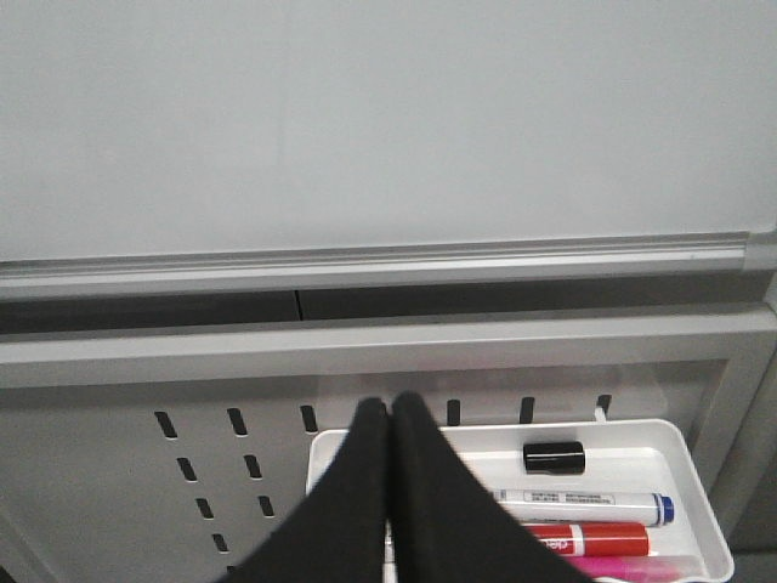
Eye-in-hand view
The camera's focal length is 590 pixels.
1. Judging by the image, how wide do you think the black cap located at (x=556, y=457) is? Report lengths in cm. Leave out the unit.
1.8
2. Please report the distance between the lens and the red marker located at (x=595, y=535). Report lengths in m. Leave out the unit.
0.285
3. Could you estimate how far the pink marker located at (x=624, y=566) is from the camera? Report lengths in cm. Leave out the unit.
27.6
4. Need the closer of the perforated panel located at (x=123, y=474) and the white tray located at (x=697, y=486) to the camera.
white tray
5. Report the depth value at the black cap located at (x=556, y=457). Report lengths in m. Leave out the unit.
0.321
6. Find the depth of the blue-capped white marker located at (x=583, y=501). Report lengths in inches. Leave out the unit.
11.7
